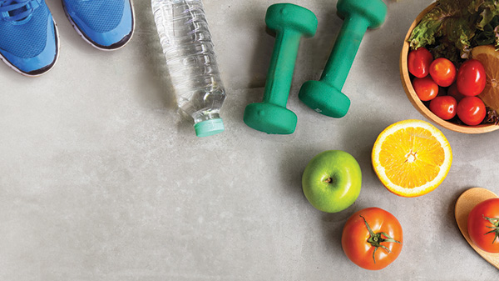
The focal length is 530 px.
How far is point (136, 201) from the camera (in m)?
0.612
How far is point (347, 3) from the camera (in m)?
0.587
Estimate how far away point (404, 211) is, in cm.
62.1
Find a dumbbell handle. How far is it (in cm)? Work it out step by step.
Position in the image: (282, 67)
Opposite edges: (274, 103), (289, 30)
Size in the image = √((289 - 274)² + (103 - 30)²) = 75 px
Physical size ≈ 8.2 cm
Depth = focal length × physical size / size in the image = 530 × 8.2 / 75 = 57.9 cm
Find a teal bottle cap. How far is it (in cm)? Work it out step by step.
Position in the image: (209, 127)
Opposite edges: (195, 130), (223, 124)
Size in the image = √((223 - 195)² + (130 - 124)²) = 29 px
Physical size ≈ 3.0 cm
Depth = focal length × physical size / size in the image = 530 × 3.0 / 29 = 54.8 cm
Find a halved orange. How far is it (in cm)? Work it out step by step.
Position in the image: (412, 158)
Opposite edges: (372, 161), (452, 153)
Size in the image = √((452 - 372)² + (161 - 153)²) = 80 px
Physical size ≈ 8.6 cm
Depth = focal length × physical size / size in the image = 530 × 8.6 / 80 = 57.0 cm
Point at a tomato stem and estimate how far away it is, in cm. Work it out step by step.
Position in the image: (377, 239)
Opposite edges: (359, 215), (388, 252)
Size in the image = √((388 - 359)² + (252 - 215)²) = 47 px
Physical size ≈ 4.9 cm
Depth = focal length × physical size / size in the image = 530 × 4.9 / 47 = 55.3 cm
